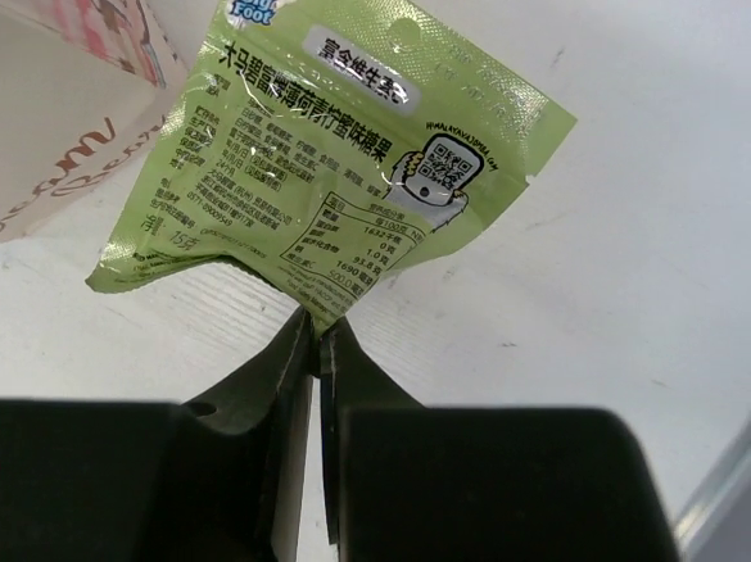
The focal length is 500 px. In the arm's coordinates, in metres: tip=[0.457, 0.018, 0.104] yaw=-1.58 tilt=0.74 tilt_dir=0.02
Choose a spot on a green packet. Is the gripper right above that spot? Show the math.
Green packet: pixel (340, 139)
Going straight down, the gripper lands at: (331, 267)
Error right in the picture ≈ 0.007 m
Error up in the picture ≈ 0.048 m
Picture right, in the arm's axes = (cos(yaw), sin(yaw)) = (cos(-1.58), sin(-1.58)) = (-0.009, -1.000)
Picture up, in the arm's axes = (-sin(yaw), cos(yaw)) = (1.000, -0.009)
Move = error right × picture right + error up × picture up = 0.007 × (-0.009, -1.000) + 0.048 × (1.000, -0.009) = (0.048, -0.007) m
Target = tip + move = (0.457, 0.018) + (0.048, -0.007) = (0.505, 0.011) m
Length of the move = √(0.048² + (-0.007)²) = 0.049 m
Lined up (within 0.02 m)? 0.049 ≥ 0.02, so no
